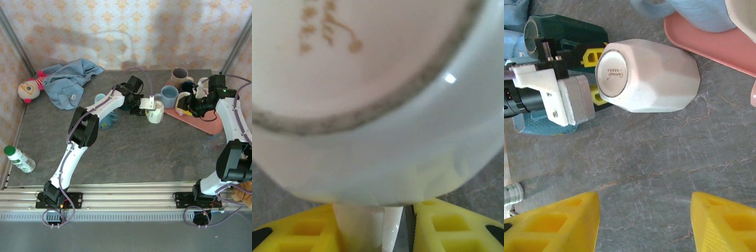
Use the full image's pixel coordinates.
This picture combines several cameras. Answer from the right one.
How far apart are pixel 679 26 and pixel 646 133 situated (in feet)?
0.522

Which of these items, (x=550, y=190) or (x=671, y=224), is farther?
(x=550, y=190)

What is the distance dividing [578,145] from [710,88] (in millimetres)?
307

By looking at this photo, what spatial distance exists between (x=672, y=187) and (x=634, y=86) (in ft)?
0.578

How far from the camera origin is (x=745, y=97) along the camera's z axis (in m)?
0.219

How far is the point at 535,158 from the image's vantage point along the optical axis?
0.613 m

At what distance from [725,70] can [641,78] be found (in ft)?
0.358

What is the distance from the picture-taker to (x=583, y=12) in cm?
39.2

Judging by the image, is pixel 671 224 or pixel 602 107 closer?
pixel 602 107

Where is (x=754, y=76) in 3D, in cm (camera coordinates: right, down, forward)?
(12.8, -5.1, 20.1)

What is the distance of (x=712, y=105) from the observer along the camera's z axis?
0.806ft

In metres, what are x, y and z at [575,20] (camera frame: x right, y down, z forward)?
(-0.085, -0.165, 0.322)

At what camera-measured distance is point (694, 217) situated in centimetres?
8.6

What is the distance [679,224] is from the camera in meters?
0.298

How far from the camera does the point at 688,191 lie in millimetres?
283

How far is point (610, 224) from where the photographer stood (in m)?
0.409

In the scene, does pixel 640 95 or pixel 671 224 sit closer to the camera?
pixel 640 95
